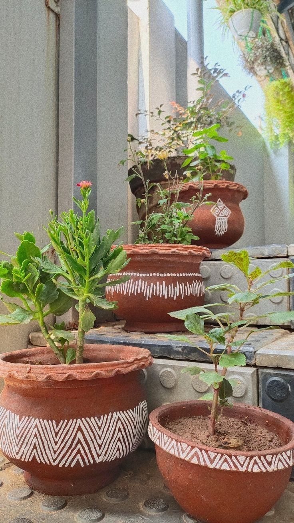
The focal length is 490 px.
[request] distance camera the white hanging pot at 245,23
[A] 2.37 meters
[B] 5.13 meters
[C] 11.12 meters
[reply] A
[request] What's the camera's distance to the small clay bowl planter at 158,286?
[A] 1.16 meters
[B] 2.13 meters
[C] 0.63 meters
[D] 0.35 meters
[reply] A
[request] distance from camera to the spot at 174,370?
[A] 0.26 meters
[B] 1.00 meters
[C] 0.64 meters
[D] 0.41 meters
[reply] B
